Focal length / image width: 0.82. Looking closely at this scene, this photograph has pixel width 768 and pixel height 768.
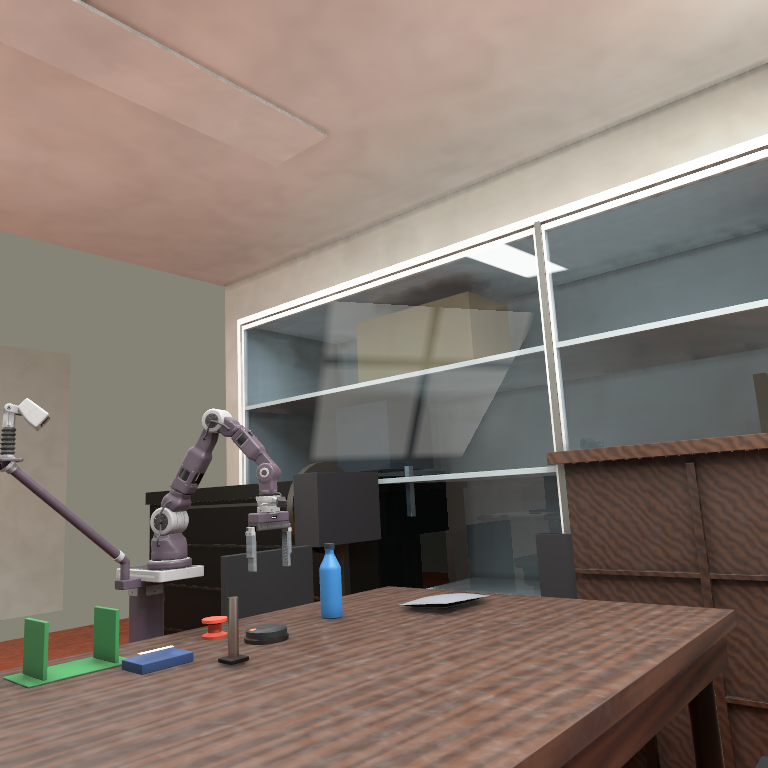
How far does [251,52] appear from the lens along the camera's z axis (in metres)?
2.87

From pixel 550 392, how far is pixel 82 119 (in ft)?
8.94

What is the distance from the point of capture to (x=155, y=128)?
3.41 metres

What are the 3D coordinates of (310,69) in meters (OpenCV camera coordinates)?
(-0.346, -1.479, 3.005)

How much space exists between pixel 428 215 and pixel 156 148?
1806 mm

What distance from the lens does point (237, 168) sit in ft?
12.67

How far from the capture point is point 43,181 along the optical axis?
12.772 feet

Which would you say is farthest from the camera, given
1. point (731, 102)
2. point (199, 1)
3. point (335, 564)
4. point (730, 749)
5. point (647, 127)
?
point (647, 127)

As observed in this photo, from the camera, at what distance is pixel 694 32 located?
289.2cm

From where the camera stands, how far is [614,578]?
2438mm

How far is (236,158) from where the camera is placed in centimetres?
374.8

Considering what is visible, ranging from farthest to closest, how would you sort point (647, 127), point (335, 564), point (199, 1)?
point (647, 127) → point (199, 1) → point (335, 564)

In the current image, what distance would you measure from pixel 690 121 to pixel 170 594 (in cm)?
400.3

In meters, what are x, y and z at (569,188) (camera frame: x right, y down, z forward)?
(1.091, -1.150, 3.759)

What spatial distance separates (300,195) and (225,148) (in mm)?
708

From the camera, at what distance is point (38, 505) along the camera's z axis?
7639 mm

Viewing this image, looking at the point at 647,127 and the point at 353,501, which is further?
the point at 647,127

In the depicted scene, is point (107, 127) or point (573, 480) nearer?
point (573, 480)

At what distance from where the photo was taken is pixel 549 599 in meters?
2.06

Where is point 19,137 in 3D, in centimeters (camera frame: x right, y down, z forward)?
(-195.3, -132.1, 342.5)

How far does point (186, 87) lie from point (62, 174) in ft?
4.12

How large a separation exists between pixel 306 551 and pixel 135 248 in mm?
3315
